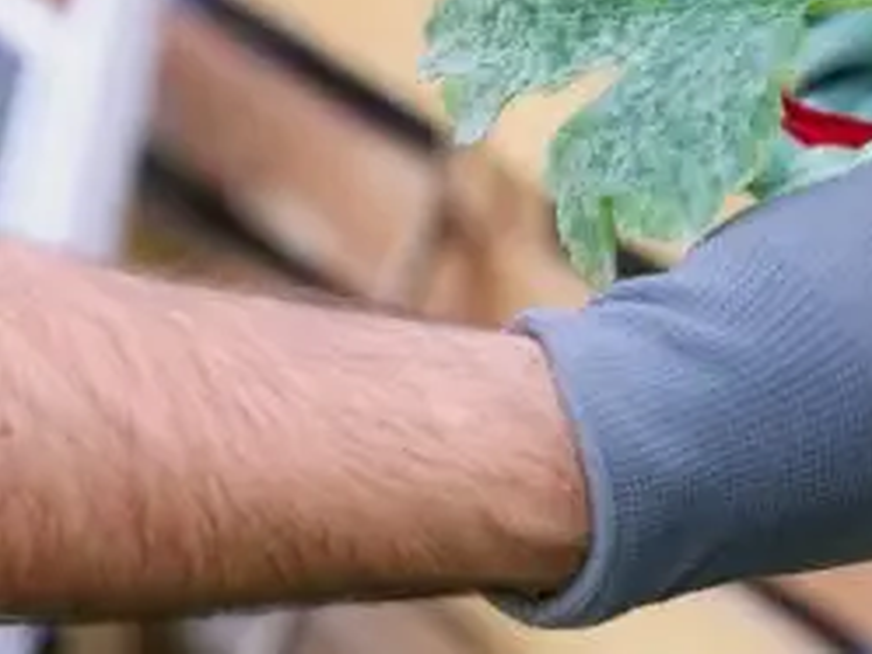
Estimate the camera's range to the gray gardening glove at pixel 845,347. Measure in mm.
Roughly 1203 mm.
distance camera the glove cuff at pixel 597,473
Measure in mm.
It's about 1181 mm away.
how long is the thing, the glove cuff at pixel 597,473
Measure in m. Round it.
Best guess, 0.08 m.
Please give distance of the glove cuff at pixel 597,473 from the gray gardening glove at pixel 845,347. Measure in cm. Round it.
Estimated: 7 cm.
